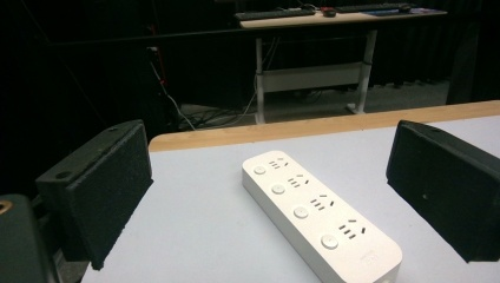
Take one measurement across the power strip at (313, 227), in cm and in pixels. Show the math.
Actual size ≈ 7.7 cm
Edge pixels: (295, 250), (339, 197)
Size in pixels = √((339 - 295)² + (250 - 197)²) = 69 px
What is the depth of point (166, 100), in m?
1.993
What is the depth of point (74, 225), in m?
0.061
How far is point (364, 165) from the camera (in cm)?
38.6
